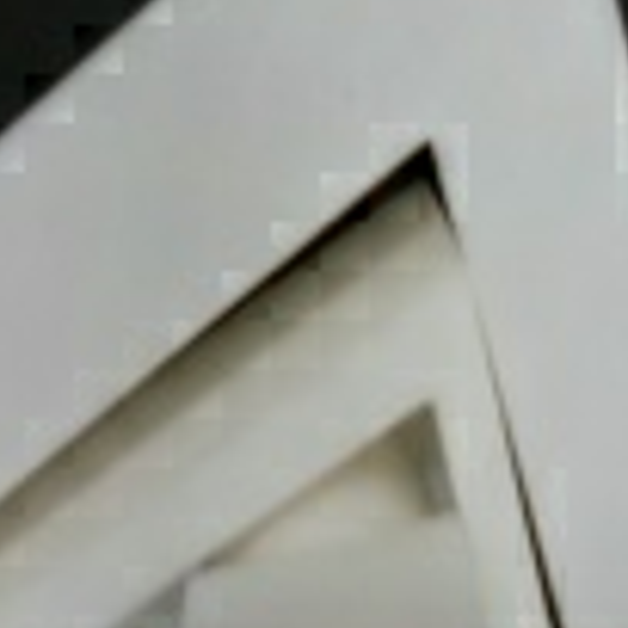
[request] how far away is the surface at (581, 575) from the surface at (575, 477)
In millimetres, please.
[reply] Approximately 6 millimeters
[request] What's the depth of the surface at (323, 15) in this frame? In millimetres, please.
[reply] Approximately 102 millimeters
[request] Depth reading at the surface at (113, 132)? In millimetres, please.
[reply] Approximately 104 millimeters
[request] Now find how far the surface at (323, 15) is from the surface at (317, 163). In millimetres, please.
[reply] Approximately 9 millimeters
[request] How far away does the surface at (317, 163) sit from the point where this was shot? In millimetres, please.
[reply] Approximately 104 millimeters
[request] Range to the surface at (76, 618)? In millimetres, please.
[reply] Approximately 110 millimeters
